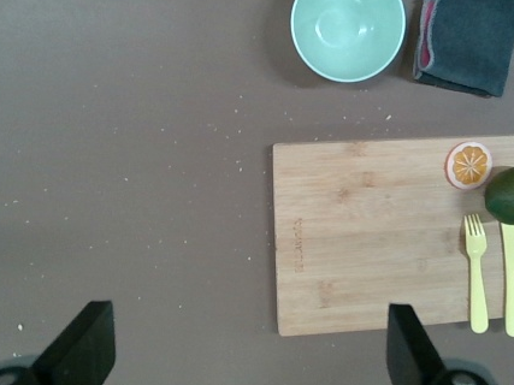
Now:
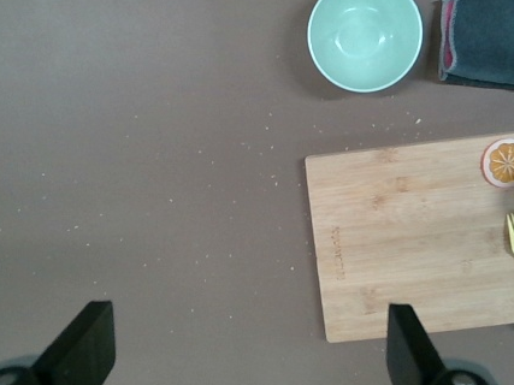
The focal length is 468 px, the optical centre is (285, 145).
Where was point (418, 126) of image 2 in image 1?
[388, 123]
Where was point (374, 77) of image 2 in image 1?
[352, 68]
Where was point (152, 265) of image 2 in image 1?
[98, 247]
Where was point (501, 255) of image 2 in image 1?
[455, 255]
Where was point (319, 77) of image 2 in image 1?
[297, 62]
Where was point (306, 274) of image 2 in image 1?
[263, 265]
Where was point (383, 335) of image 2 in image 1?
[336, 329]
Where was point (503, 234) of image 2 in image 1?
[459, 234]
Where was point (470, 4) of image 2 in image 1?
[449, 6]
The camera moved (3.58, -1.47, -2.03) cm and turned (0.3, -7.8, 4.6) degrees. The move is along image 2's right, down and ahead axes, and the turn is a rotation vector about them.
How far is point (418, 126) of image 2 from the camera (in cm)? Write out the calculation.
Same point in image 1: (388, 123)
Lens distortion: small
With the camera's turn undone = (388, 123) rotated by (-0.3, 7.8, -4.6) degrees = (455, 113)
Parallax in x = 455 - 418 = 37 px
Pixels from centre = 455 - 285 = 170 px
Depth = (focal length * move right - pixels from centre * move ahead) / parallax = (468 * 3.58 - 170 * (-2.03)) / 37 = (1675.44 - (-345.1)) / 37 = 2020.54 / 37 = 54.6 cm
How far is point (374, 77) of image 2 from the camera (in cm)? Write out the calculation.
Same point in image 1: (352, 68)
Lens distortion: small
With the camera's turn undone = (352, 68) rotated by (-0.3, 7.8, -4.6) degrees = (412, 60)
Parallax in x = 412 - 374 = 38 px
Pixels from centre = 412 - 285 = 127 px
Depth = (focal length * move right - pixels from centre * move ahead) / parallax = (468 * 3.58 - 127 * (-2.03)) / 38 = (1675.44 - (-257.81)) / 38 = 1933.25 / 38 = 50.9 cm
